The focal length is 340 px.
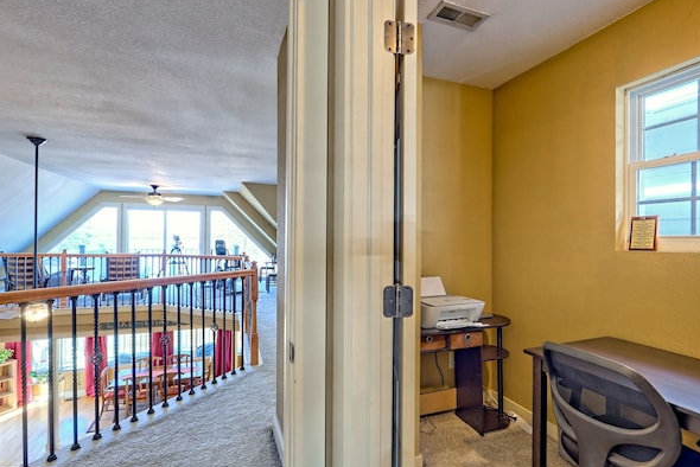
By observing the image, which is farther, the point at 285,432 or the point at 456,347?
the point at 456,347

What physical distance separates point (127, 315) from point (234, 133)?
4.25 meters

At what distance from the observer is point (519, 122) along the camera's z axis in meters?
2.42

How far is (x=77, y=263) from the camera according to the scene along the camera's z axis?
23.7ft

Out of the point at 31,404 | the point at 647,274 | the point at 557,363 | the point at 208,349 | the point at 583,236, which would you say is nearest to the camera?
the point at 557,363

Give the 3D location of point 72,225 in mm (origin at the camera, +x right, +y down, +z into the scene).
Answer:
(-6778, -180, 8546)

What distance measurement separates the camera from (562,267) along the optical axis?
2.10 m

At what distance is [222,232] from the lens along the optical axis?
391 inches

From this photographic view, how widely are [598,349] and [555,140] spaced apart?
1292 millimetres

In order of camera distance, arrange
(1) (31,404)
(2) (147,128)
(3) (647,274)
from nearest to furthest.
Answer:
1. (3) (647,274)
2. (2) (147,128)
3. (1) (31,404)

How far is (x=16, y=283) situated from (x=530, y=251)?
26.3 ft

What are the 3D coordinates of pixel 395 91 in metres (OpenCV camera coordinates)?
(0.13, -0.40, 0.96)

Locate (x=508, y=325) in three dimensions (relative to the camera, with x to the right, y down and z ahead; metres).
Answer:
(1.13, 0.65, 2.35)

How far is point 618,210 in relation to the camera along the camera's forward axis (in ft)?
6.00

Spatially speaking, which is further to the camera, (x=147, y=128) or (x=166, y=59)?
(x=147, y=128)

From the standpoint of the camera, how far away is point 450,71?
240 cm

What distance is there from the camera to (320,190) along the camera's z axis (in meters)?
1.03

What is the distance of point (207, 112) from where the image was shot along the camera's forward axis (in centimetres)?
332

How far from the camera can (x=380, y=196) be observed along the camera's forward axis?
0.92 metres

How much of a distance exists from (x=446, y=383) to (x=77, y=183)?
27.6 feet

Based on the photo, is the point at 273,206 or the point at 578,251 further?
the point at 273,206

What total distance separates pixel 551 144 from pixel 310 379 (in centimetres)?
212

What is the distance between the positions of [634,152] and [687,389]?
4.16 ft
